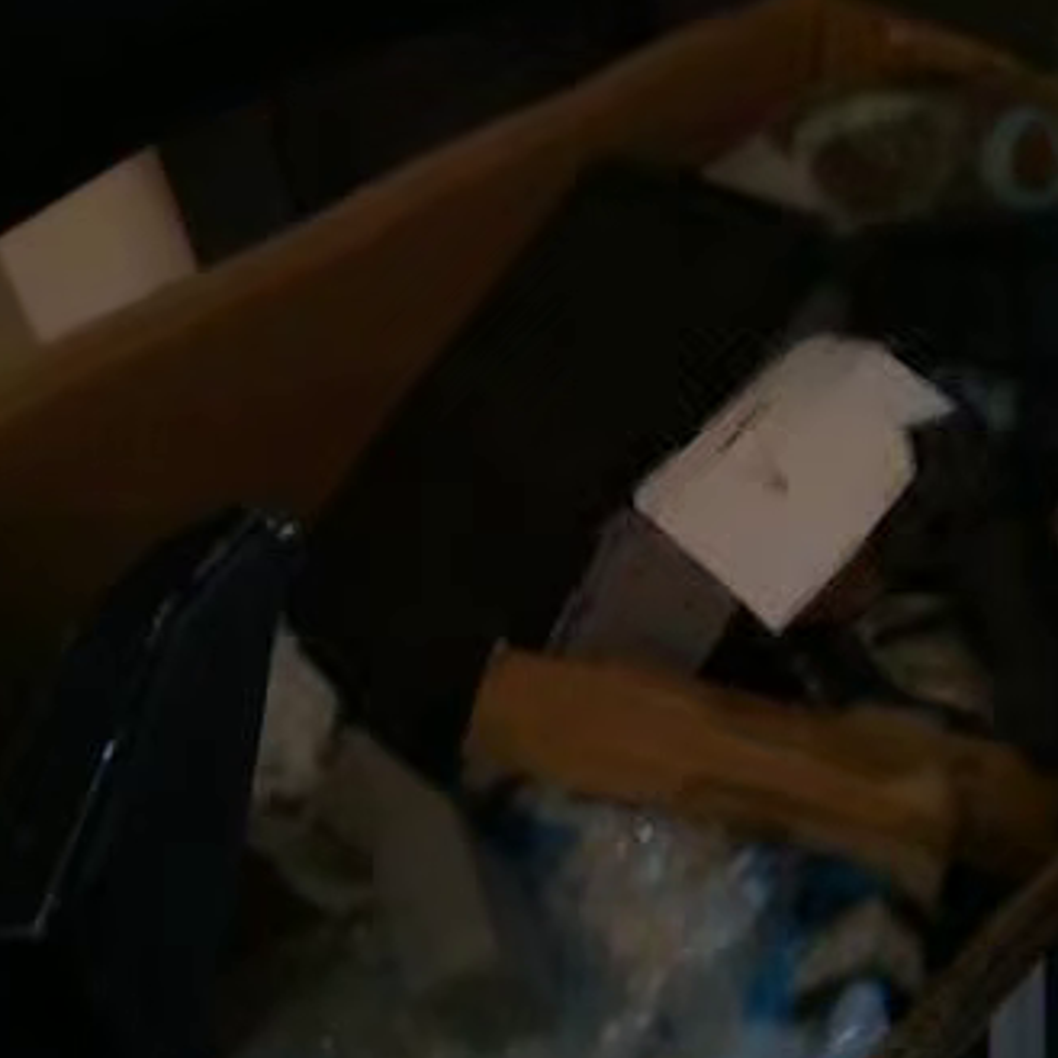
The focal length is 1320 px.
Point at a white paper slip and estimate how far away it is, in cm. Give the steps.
Position in the image: (773, 500)
Opposite edges: (706, 566), (892, 358)
Size in the image = √((892 − 706)² + (566 − 358)²) = 279 px
True size ≈ 7.6 cm
Distance from the camera = focal length × true size / size in the image = 1320 × 7.6 / 279 = 36.0 cm
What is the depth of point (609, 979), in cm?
31.8
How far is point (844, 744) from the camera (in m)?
0.328
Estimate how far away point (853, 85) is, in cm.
50.1
